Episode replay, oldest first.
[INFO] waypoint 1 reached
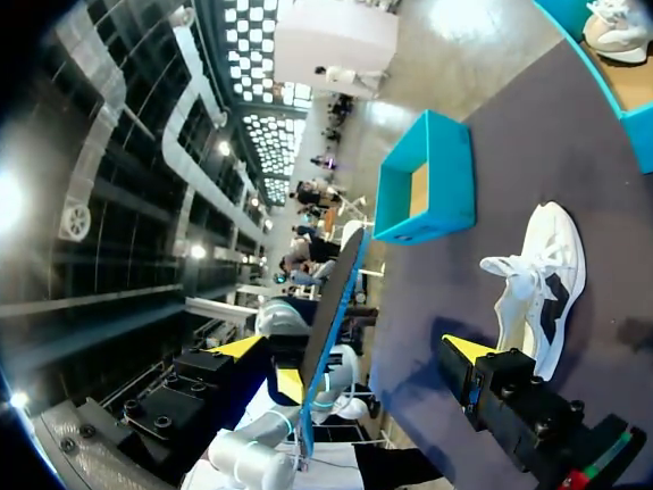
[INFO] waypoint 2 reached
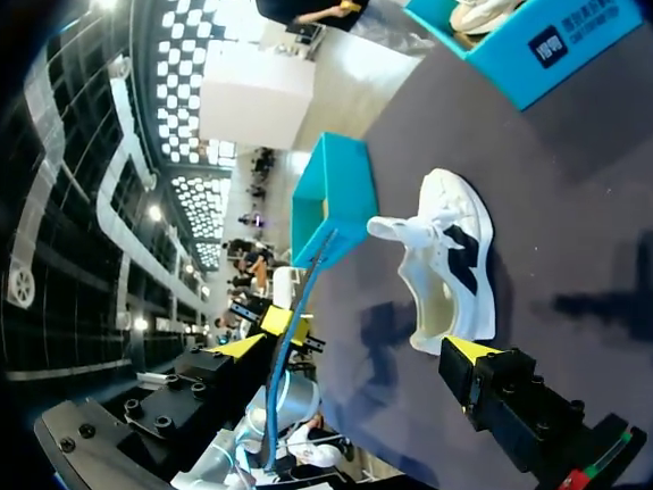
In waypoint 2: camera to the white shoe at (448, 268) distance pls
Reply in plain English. Looks like 27 cm.
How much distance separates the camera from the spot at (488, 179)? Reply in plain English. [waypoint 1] Estimated at 44 cm.
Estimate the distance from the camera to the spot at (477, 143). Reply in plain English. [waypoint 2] I'd say 31 cm.
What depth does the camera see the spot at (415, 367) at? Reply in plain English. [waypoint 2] It's about 41 cm away.
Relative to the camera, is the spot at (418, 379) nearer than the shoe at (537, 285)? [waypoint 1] no
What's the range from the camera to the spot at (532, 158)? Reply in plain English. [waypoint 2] Close to 22 cm.
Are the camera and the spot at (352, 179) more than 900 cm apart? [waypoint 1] no
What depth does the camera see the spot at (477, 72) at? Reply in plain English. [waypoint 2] 29 cm.
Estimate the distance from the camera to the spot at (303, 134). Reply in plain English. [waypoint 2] The spot at (303, 134) sits about 509 cm away.
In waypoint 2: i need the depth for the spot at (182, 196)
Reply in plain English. It's roughly 687 cm from the lens.
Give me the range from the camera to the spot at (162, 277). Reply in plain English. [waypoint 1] 483 cm from the camera.
